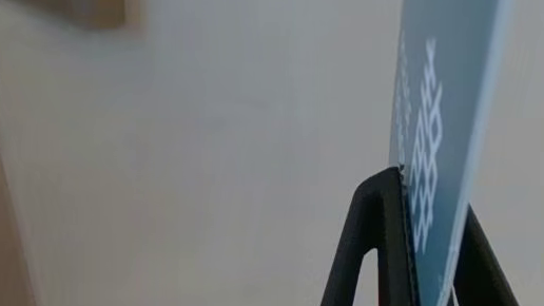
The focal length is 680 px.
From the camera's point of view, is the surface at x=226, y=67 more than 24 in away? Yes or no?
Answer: No
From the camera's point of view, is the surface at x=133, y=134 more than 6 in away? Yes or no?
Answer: Yes
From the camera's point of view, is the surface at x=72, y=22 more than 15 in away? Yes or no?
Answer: No
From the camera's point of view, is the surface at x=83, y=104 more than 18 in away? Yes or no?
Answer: No
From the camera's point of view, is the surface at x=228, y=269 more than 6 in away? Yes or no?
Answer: Yes
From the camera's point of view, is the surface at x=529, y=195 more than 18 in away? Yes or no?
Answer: No
